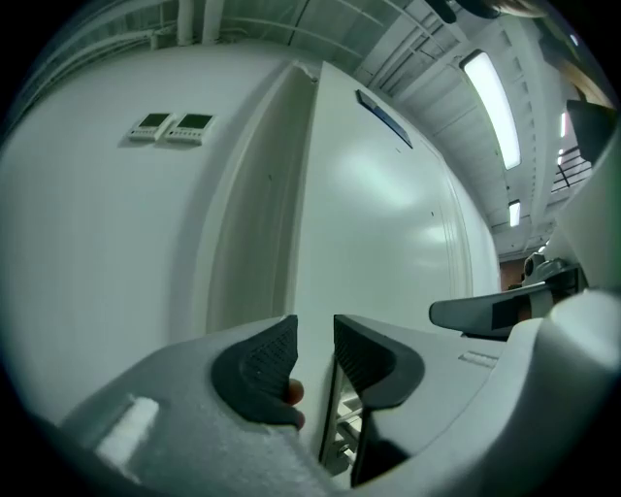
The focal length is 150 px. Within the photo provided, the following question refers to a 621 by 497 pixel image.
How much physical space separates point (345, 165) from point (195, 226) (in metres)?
0.243

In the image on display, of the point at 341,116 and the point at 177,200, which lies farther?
the point at 341,116

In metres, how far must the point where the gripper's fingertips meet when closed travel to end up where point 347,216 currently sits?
0.131

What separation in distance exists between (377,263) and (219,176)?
0.921 feet

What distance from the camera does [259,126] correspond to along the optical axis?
23.9cm

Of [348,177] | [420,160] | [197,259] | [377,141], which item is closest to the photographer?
[197,259]

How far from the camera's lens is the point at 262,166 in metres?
0.228

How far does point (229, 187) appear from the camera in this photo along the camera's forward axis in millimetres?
201

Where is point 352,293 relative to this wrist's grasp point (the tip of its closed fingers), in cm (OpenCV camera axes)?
(4.5, 0.9, 6.8)

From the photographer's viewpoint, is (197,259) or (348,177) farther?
(348,177)

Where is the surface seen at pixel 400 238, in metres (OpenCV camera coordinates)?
(0.165, -0.013, 0.247)

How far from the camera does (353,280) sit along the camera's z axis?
18.1cm

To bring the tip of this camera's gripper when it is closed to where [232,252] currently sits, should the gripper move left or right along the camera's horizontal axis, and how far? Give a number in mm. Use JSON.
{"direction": "left", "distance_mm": 117}

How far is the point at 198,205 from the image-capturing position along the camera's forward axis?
18.0 cm

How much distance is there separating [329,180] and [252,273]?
0.549 ft

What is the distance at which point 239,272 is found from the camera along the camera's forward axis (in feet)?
0.616

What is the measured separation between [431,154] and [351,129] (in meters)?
0.651

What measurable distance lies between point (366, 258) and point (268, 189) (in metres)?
0.185

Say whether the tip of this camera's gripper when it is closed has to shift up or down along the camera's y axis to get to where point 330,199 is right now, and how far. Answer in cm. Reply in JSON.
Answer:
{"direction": "up", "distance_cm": 11.3}

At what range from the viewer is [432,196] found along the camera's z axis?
1.273ft

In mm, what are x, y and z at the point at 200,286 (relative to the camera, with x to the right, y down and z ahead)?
(-145, 54, 161)

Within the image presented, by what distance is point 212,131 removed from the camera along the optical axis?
0.201m

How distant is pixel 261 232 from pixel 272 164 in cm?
12.7

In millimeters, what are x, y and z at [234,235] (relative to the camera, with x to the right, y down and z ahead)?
(-109, -14, 194)

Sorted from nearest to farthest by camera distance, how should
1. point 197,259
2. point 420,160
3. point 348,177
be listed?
point 197,259 → point 348,177 → point 420,160

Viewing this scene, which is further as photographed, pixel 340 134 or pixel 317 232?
pixel 340 134

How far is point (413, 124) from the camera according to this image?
0.562m
